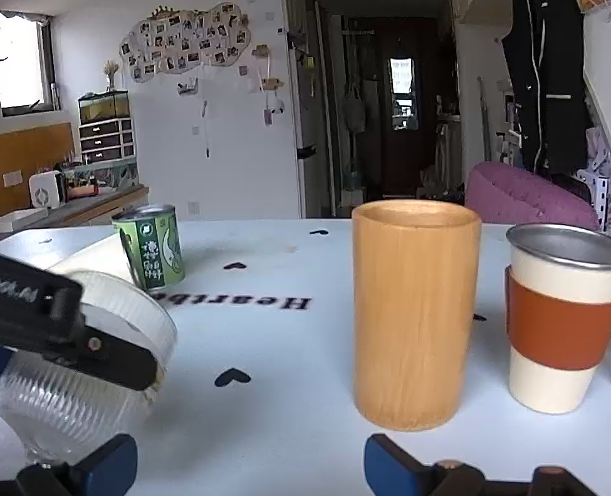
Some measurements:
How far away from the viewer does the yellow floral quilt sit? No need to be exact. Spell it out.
no yellow floral quilt visible

How far is it from pixel <464, 172> over to the desk located at <276, 366>? No need to be exact. Spell it out.
one hundred twelve inches

Locate the wooden cup with one point.
<414, 324>

